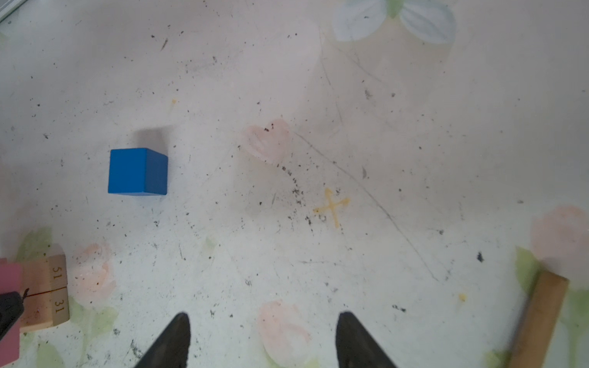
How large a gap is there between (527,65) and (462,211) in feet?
0.34

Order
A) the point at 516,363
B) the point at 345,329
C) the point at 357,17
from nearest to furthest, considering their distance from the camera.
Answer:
the point at 345,329, the point at 516,363, the point at 357,17

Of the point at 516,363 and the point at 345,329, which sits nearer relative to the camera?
the point at 345,329

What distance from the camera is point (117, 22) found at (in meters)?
0.22

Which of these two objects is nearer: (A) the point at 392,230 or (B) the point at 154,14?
(A) the point at 392,230

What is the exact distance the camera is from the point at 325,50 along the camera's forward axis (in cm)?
20.2

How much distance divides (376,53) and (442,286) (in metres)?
0.16

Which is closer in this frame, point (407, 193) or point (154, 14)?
point (407, 193)

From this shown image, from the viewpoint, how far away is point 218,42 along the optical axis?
208 mm

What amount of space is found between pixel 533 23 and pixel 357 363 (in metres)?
0.24

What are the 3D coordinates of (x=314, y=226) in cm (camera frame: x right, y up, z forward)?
(1.3, -2.9, 19.0)

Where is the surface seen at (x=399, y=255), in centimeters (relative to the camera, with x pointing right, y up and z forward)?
(6.9, -4.5, 18.6)

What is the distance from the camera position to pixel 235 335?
0.18 metres

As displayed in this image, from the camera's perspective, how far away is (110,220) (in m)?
0.20

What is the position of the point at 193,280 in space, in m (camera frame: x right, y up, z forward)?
(-0.078, -0.069, 0.190)

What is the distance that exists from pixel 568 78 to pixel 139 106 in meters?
0.31

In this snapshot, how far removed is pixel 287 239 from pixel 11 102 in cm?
28.7

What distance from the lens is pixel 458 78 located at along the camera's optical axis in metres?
0.20

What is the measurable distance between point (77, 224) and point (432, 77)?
0.979ft

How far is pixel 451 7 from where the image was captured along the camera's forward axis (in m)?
0.20

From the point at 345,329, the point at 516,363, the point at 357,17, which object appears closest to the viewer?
the point at 345,329

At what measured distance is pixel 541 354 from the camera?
0.547 ft

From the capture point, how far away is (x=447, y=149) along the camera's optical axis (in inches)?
7.51
